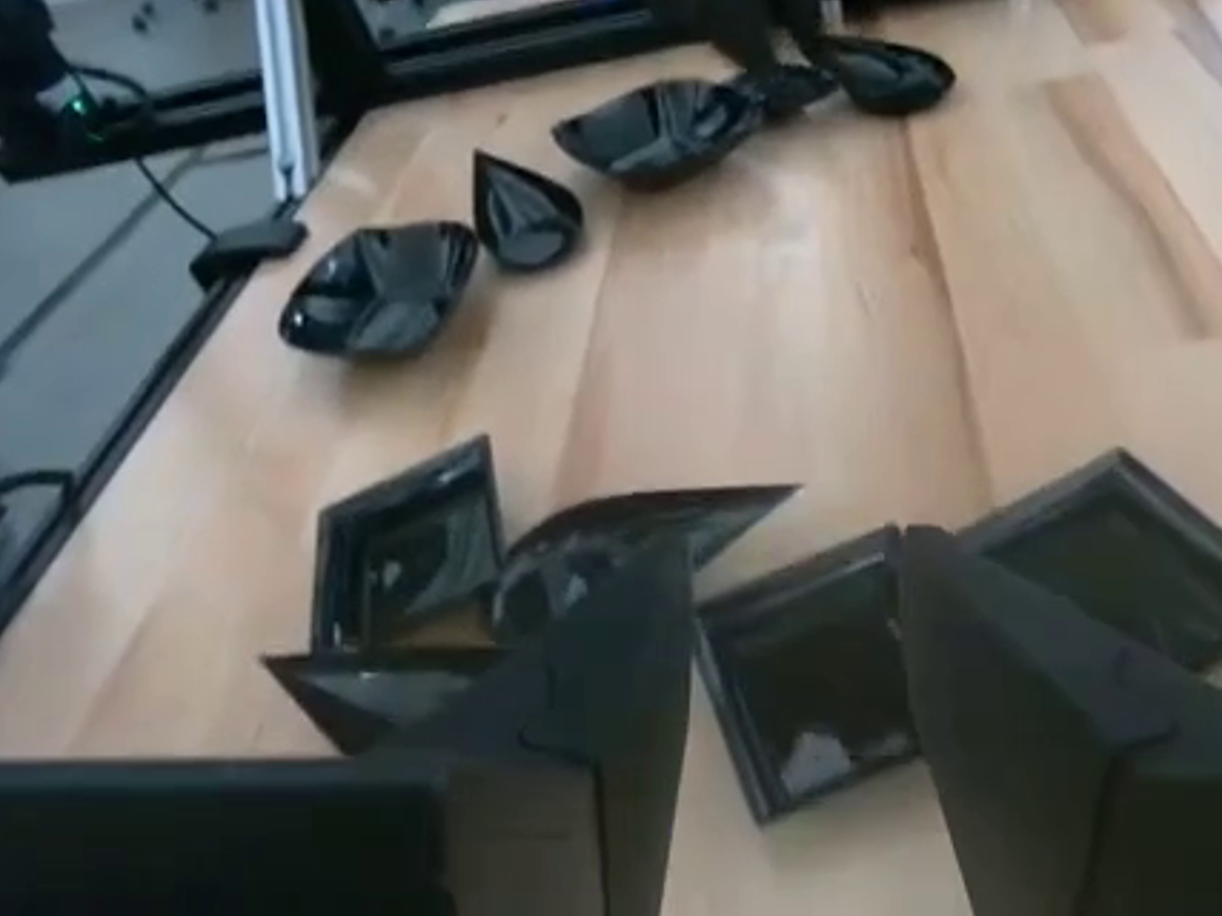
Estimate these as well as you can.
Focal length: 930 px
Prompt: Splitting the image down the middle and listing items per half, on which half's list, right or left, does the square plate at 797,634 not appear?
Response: left

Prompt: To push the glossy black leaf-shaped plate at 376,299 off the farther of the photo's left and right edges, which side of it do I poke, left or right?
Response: left

